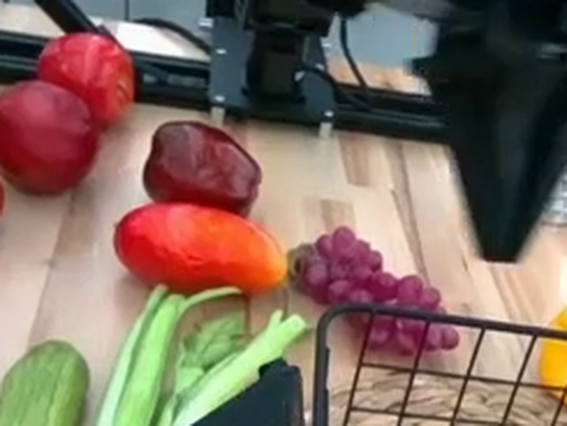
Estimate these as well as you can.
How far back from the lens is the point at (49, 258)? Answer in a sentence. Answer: Along the camera's viewing axis, the point at (49, 258) is 22.0 inches out.
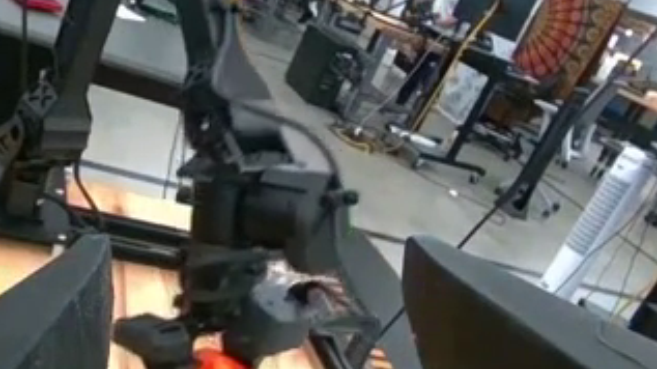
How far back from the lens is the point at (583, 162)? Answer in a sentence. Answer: Along the camera's viewing axis, the point at (583, 162) is 229.6 inches out.
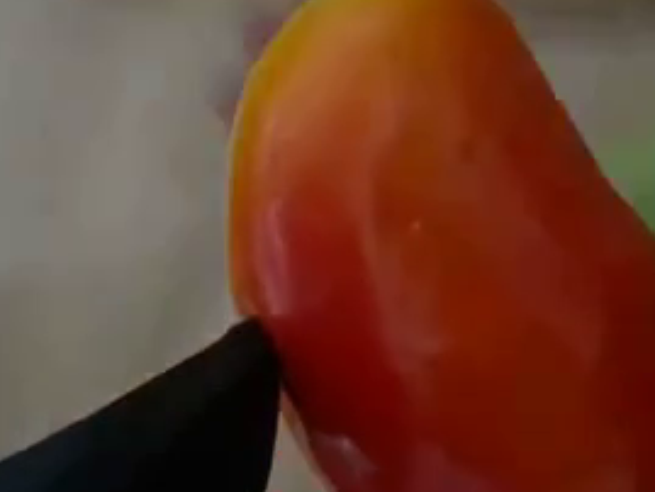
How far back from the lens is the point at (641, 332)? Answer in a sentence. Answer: Along the camera's viewing axis, the point at (641, 332) is 3.6 inches out.
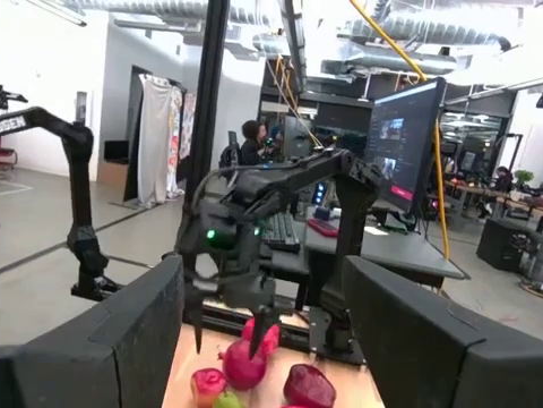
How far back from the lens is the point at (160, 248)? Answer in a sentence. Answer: Along the camera's viewing axis, the point at (160, 248) is 136.6 inches out.
